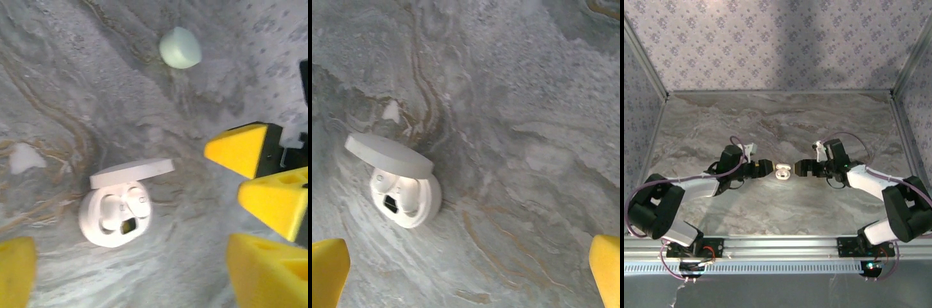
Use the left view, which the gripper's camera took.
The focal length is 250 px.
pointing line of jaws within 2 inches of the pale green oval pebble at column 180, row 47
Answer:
no
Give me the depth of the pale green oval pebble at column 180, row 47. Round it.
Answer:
11 inches
